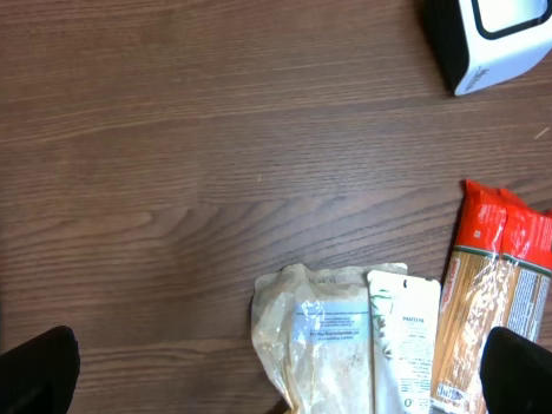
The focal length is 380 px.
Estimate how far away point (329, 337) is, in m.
0.32
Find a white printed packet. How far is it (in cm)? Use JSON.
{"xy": [405, 295], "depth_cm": 33.7}
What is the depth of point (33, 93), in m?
0.38
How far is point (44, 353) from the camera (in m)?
0.08
